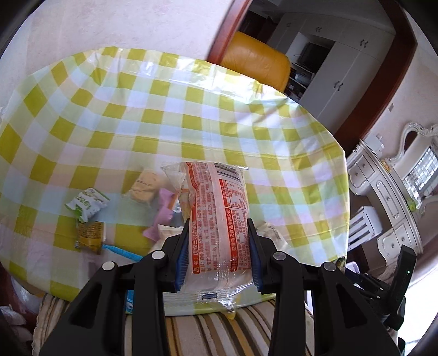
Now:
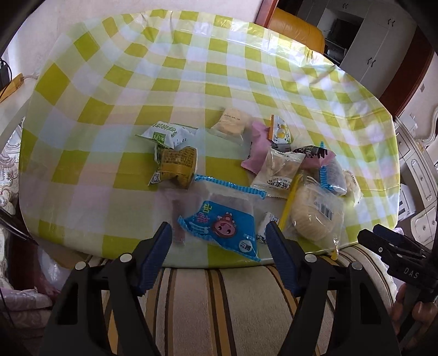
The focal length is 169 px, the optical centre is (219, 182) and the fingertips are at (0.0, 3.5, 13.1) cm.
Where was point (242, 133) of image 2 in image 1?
[151, 200]
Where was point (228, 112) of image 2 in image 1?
[142, 176]
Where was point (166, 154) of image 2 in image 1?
[79, 229]
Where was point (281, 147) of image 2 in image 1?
[178, 216]
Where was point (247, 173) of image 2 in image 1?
[150, 239]
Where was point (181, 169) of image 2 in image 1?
[91, 241]
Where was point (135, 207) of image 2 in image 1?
[67, 263]
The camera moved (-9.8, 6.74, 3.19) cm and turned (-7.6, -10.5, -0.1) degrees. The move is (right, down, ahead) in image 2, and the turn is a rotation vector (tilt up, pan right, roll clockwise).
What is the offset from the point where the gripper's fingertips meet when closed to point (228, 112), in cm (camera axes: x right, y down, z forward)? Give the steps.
Match in image 1: (142, 176)
Lens distortion: too large to triangulate
Depth ~ 26.0 cm
Right of the camera ~ 1.4 cm
Down from the camera ~ -11.5 cm
From the fingertips = (right, down, depth) - fingertips = (1.4, -11.5, 26.0) - (0.0, 3.5, 13.1) = (1.4, -15.0, 12.9) cm
Would the fingertips close on that exact spot? no
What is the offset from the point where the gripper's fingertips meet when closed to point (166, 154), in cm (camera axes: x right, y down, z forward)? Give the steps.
Match in image 1: (79, 229)
Lens distortion: too large to triangulate
Depth ~ 16.8 cm
Right of the camera ~ -5.6 cm
Down from the camera ~ -2.8 cm
From the fingertips = (right, down, depth) - fingertips = (-5.6, -2.8, 16.8) - (0.0, 3.5, 13.1) = (-5.6, -6.3, 3.7) cm
Would the fingertips close on that exact spot? no
